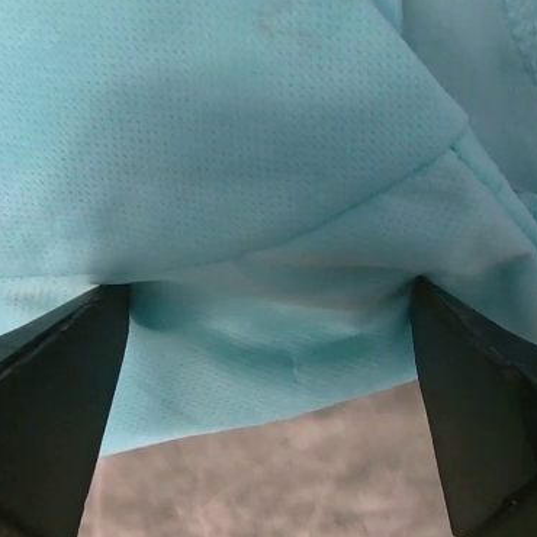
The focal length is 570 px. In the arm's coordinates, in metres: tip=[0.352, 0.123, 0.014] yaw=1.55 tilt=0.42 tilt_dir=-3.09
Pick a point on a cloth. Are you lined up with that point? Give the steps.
Cloth: at (267, 102)
Spot straight below the gripper: (267, 294)
Gap right in the picture ≈ 0.002 m
Gap up in the picture ≈ 0.053 m
Picture right, in the arm's axes = (cos(yaw), sin(yaw)) = (cos(1.55), sin(1.55)) = (0.021, 1.000)
Picture up, in the arm's axes = (-sin(yaw), cos(yaw)) = (-1.000, 0.021)
Move = gap right × picture right + gap up × picture up = 0.002 × (0.021, 1.000) + 0.053 × (-1.000, 0.021) = (-0.053, 0.003) m
New position = tip + move = (0.352, 0.123) + (-0.053, 0.003) = (0.299, 0.126) m
Length of the move = √((-0.053)² + 0.003²) = 0.053 m
Lined up (within 0.02 m)? 0.053 ≥ 0.02, so no
